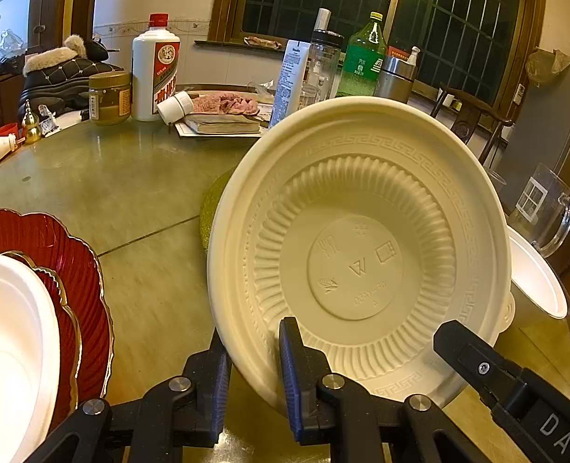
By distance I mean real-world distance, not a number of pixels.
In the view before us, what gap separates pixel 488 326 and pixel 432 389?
0.043 meters

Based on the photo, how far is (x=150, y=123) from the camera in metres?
0.451

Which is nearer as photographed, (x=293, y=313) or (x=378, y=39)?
(x=293, y=313)

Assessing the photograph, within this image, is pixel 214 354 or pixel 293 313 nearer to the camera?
pixel 214 354

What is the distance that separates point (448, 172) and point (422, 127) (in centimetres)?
2.9

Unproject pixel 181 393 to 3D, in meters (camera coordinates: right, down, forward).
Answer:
(-0.029, 0.046, 0.068)

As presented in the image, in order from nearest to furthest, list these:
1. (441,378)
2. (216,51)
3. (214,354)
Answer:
(214,354) < (441,378) < (216,51)

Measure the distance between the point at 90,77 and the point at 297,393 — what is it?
1.613ft

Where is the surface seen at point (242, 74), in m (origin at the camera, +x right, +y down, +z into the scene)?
(-0.217, -0.893, 1.443)

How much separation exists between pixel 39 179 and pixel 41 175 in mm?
11

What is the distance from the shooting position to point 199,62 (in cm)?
140.0

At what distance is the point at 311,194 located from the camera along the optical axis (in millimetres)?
142

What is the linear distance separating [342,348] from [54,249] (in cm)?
16.8

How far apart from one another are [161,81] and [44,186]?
235 millimetres

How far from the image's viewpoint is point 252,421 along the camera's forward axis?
147 mm

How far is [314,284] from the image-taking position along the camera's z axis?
145 millimetres

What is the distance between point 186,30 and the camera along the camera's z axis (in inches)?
50.53

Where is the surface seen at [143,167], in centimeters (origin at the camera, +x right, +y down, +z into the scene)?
(-18.1, -8.7, 33.4)

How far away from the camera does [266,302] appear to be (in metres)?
0.131

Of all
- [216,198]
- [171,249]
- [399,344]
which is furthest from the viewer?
[216,198]

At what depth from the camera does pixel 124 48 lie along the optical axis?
1.320m

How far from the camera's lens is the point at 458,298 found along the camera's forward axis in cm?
13.6

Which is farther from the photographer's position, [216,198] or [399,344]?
[216,198]
